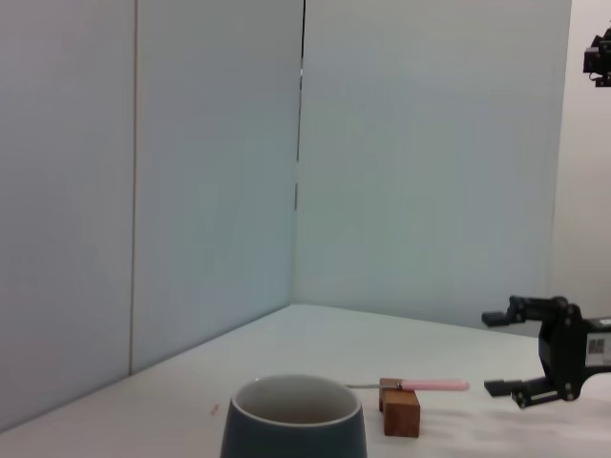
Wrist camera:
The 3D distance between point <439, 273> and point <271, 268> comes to 265 millimeters.
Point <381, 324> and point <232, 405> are 571 millimeters apart.
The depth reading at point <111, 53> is 559 millimeters.
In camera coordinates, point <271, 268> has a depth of 924 millimeters.
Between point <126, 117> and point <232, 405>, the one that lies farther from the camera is point <126, 117>.
